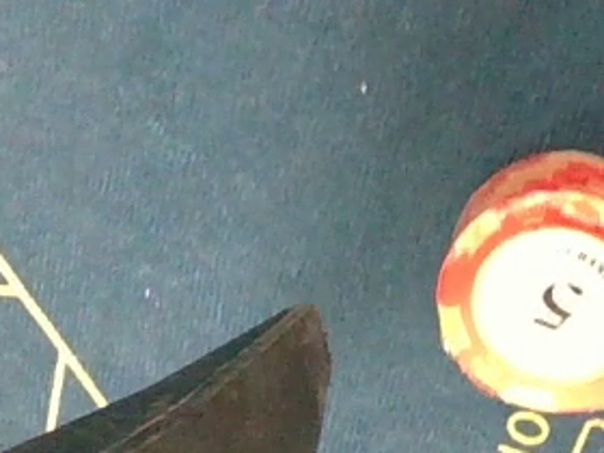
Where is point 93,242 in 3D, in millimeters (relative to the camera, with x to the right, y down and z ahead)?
(-37, 3, 192)

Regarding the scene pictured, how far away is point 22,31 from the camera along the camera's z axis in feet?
0.589

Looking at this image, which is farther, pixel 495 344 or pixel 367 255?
pixel 367 255

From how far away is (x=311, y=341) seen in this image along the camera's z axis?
5.62 inches

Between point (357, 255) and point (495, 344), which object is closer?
point (495, 344)

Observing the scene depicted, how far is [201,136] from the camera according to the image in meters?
0.176

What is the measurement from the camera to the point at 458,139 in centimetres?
16.0

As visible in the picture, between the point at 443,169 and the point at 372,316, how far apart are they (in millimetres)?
33

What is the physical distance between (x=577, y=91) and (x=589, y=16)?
13 millimetres

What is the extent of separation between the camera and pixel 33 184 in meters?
0.191

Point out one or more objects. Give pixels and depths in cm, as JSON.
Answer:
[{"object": "blue mat", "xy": [169, 7], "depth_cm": 16.9}]

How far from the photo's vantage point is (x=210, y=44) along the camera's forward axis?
16.9cm

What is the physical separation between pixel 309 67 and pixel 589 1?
0.049 m

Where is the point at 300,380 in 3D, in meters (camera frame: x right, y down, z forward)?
(0.001, 0.022, 0.138)

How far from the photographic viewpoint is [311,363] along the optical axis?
0.143 meters

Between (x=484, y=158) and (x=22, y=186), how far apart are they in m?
0.087

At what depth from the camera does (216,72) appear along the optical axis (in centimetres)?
17.0
